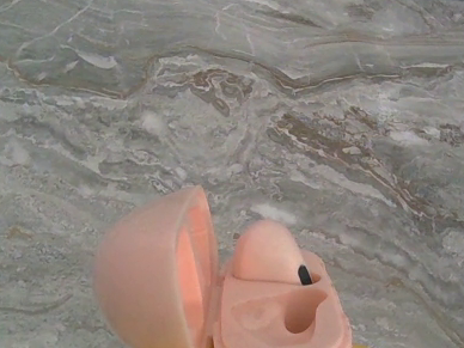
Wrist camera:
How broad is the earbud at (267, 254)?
1.2 centimetres
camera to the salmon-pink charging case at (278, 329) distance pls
7.1 centimetres
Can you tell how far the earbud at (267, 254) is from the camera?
8.4 centimetres
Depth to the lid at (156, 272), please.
6.4 centimetres
